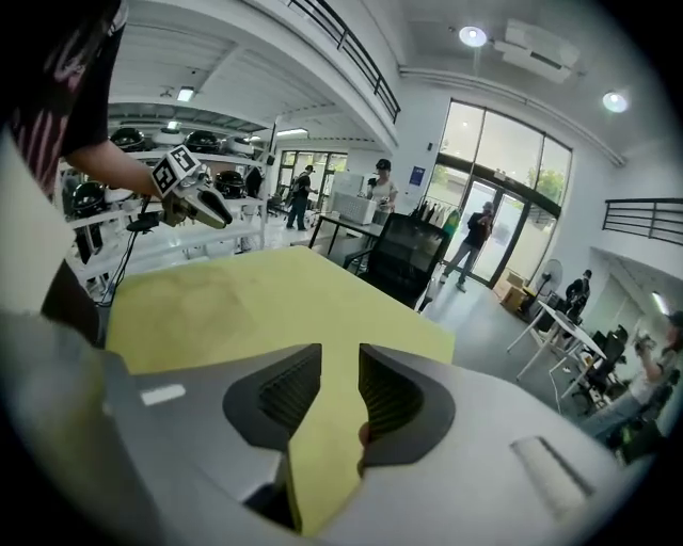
Measured from the camera, point [454, 185] is 316 cm away.
Comparing point [350, 260] with point [486, 285], the object at greater depth is point [486, 285].
The camera sees point [438, 151] at a depth of 302 cm.
The range from the camera to point [439, 208] is 330 cm.
Point [428, 347] is at a depth of 34 cm.
In the real scene, point [439, 208] and point [454, 185] are separated by 75 cm, point to point.
The distance from the camera to point [449, 219] is 318 cm.
